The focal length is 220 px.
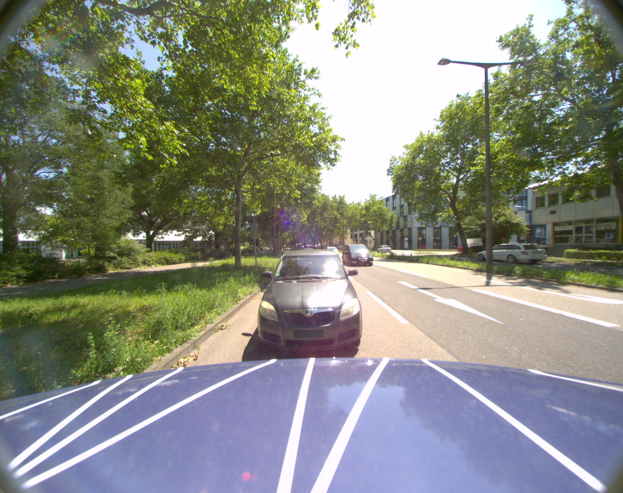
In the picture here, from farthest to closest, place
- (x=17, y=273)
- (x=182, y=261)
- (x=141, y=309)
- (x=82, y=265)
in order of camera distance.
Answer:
(x=182, y=261) > (x=82, y=265) > (x=17, y=273) > (x=141, y=309)

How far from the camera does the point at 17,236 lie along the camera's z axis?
1202cm

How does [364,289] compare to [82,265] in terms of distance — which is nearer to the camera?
[364,289]

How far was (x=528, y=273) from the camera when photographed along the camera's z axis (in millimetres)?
9286

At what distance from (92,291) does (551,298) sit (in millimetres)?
14501

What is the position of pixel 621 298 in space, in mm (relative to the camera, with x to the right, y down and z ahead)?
(8816, 1401, 6240)

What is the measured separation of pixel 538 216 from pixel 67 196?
4502 cm

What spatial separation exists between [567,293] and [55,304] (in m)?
15.2

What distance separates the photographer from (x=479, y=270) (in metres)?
11.7

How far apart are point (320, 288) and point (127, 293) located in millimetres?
7314

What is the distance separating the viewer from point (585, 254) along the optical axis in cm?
1907

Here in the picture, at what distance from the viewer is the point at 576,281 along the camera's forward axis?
301 inches

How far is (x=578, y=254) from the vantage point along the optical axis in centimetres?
1952

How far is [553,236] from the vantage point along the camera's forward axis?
26.8 meters

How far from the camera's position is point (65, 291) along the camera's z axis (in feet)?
27.1

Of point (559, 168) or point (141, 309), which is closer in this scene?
point (141, 309)

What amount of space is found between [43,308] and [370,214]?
182 feet

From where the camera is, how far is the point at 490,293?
7.21m

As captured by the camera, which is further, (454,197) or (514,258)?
(454,197)

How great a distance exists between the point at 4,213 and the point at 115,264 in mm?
5293

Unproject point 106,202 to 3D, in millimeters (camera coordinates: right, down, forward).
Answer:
(-11949, -2700, 12650)

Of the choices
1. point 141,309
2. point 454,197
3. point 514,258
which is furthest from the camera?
point 454,197

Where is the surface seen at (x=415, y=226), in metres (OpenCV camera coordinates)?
(29.12, -6.38, 61.91)
